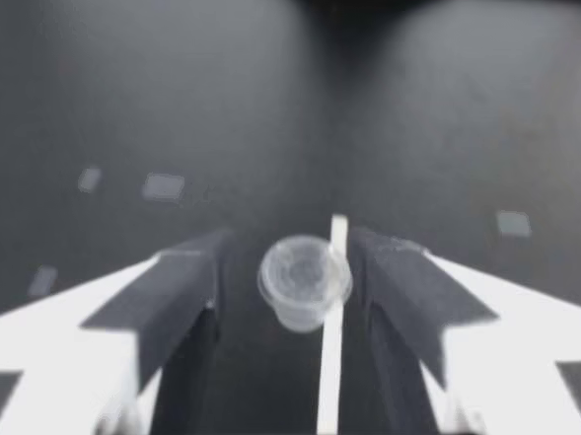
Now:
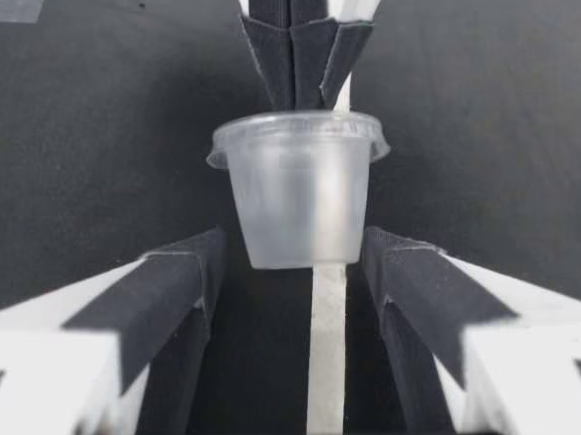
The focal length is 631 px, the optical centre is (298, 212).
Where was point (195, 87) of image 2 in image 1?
[263, 233]
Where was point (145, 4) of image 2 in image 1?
[236, 190]
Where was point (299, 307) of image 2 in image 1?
[316, 343]
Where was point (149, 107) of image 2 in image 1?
[239, 242]
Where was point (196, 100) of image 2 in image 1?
[264, 240]
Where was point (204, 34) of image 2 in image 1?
[268, 206]
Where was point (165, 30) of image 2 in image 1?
[247, 203]
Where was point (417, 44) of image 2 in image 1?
[384, 216]
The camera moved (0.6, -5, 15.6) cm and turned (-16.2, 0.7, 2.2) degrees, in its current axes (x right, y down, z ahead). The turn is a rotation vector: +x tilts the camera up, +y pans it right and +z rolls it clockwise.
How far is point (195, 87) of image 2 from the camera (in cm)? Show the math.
In image 1: (263, 233)
Lens distortion: small
Without the rotation = (263, 233) rotated by (16.2, -0.7, -2.2) degrees = (251, 53)
Disparity in x = 251 − 195 = 56 px
Pixels from centre = 251 − 298 = -47 px
Depth = (focal length × move right − pixels from centre × move ahead) ÷ disparity = (631 × 0.6 − (-47) × 15.6) ÷ 56 = (378.6 − (-733.2)) ÷ 56 = 1111.8 ÷ 56 = 19.9 cm
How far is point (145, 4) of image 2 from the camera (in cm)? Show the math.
In image 1: (236, 190)
Lens distortion: small
Without the rotation = (236, 190) rotated by (16.2, -0.7, -2.2) degrees = (220, 7)
Disparity in x = 220 − 145 = 75 px
Pixels from centre = 220 − 298 = -78 px
Depth = (focal length × move right − pixels from centre × move ahead) ÷ disparity = (631 × 0.6 − (-78) × 15.6) ÷ 75 = (378.6 − (-1216.8)) ÷ 75 = 1595.4 ÷ 75 = 21.3 cm
